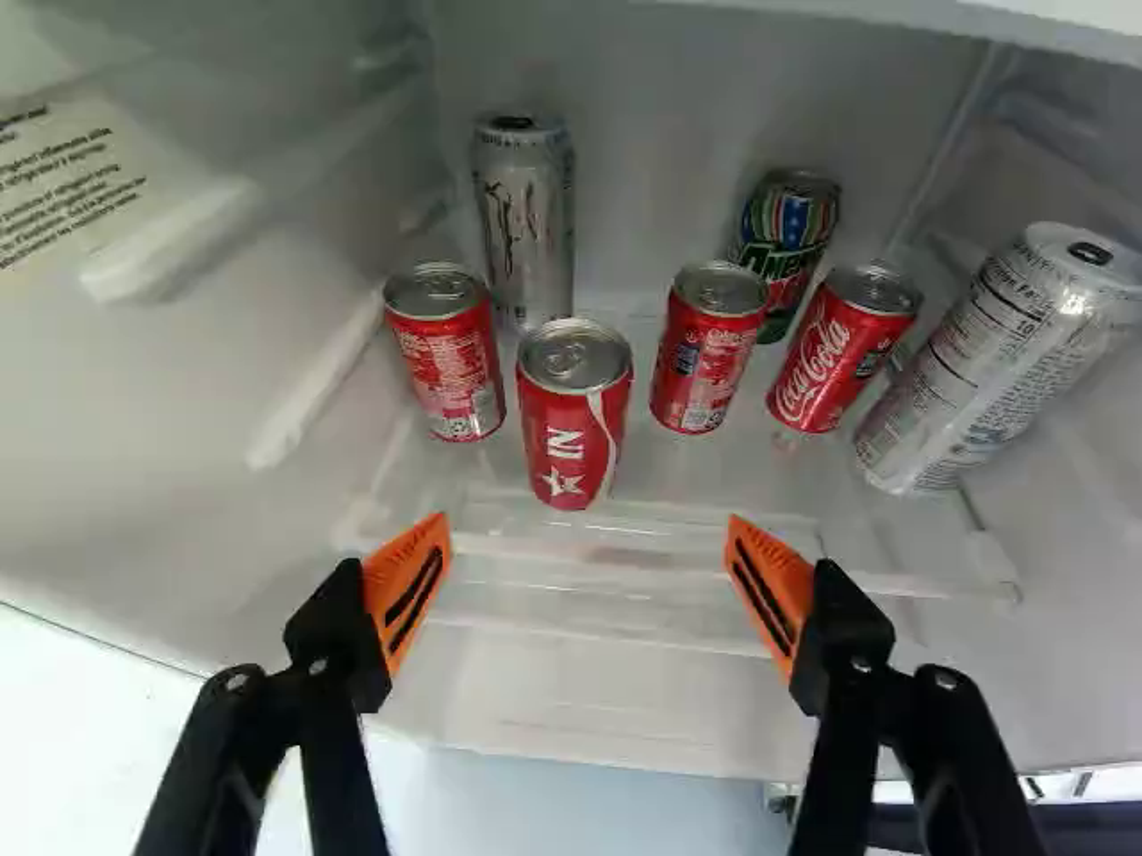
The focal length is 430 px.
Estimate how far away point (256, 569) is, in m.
0.191
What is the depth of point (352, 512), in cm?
25.5
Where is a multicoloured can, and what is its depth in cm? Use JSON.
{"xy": [784, 250], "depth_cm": 30.3}
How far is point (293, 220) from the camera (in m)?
0.189
